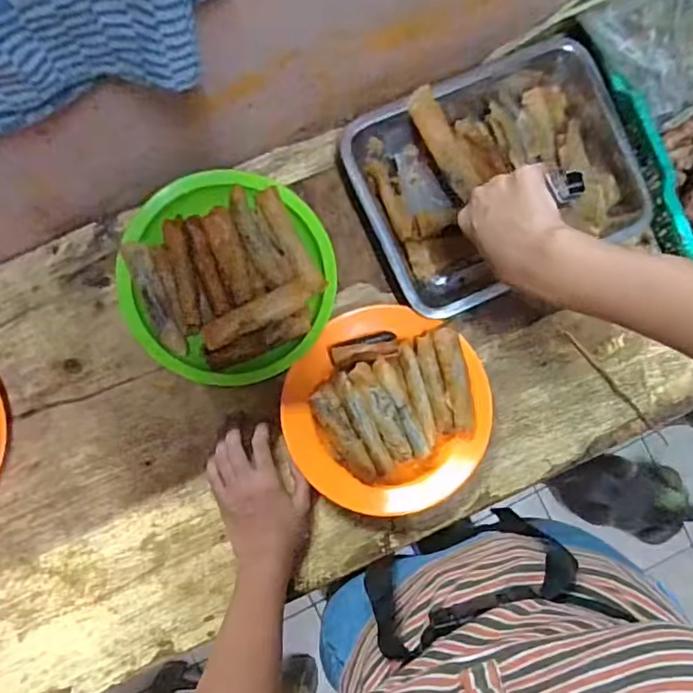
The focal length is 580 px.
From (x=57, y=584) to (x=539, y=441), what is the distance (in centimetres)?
52.7

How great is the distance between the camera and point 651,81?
0.63 m

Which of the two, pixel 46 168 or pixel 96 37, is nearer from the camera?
pixel 96 37

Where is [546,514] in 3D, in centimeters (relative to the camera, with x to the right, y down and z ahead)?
(47.8, 40.4, 130.4)

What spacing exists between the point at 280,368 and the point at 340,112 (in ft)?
0.92

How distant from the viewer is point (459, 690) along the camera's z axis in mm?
238

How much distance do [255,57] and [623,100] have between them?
0.38 meters

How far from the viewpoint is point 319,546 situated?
595mm

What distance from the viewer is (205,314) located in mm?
602

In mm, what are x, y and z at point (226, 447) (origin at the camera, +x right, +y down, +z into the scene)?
(-118, 105, 583)

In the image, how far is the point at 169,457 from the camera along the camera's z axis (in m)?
0.61

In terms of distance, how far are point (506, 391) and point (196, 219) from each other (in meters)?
0.36

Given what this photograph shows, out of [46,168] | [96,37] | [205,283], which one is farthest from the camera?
[205,283]

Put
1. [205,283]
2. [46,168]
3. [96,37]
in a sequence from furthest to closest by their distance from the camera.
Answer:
[205,283]
[46,168]
[96,37]

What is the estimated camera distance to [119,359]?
24.79 inches

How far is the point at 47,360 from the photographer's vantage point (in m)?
0.63

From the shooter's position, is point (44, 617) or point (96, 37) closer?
point (96, 37)

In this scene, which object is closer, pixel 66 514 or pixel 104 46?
pixel 104 46

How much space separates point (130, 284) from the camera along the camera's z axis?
600 mm

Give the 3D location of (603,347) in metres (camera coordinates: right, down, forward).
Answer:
(0.285, 0.004, 0.629)

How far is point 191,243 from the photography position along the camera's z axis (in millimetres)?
609

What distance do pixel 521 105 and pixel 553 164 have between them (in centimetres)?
7.6

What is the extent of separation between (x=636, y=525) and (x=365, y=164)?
98.8 centimetres
